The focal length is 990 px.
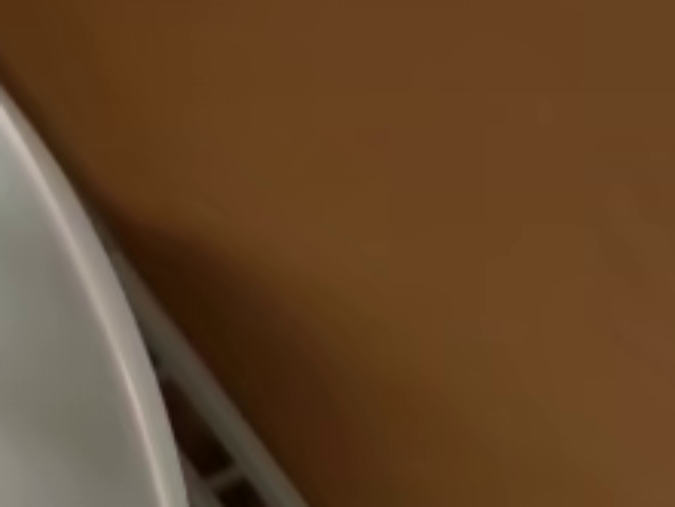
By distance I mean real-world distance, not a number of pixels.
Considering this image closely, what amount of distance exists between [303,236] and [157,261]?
8.0 cm

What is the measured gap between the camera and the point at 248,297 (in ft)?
1.461

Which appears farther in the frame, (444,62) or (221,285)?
(221,285)

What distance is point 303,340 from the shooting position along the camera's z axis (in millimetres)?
439

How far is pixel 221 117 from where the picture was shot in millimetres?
427

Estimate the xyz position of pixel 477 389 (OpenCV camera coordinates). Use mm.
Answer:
(54, 55, 410)

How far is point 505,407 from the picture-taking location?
40.7cm

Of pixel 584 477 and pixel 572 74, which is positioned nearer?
pixel 572 74

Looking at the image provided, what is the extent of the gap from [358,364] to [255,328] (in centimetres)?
5.1

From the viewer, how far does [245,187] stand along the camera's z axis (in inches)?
16.96

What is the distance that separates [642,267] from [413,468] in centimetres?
13.2

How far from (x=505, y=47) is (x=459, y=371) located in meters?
0.129

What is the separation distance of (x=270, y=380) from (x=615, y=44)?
0.205 meters

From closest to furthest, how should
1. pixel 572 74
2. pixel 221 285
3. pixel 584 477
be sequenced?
pixel 572 74, pixel 584 477, pixel 221 285

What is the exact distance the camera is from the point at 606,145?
359 mm

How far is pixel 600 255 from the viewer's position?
0.371m

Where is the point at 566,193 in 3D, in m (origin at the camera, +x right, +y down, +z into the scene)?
(0.080, -0.021, 0.370)

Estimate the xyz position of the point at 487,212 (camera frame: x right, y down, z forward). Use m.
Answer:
(0.054, -0.015, 0.386)

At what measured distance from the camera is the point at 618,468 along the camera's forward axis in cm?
39.4

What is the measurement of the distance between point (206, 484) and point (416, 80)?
194 mm

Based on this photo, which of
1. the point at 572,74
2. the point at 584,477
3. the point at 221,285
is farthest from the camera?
the point at 221,285

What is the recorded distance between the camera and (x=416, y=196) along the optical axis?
0.396m

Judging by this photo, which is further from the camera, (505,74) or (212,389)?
(212,389)
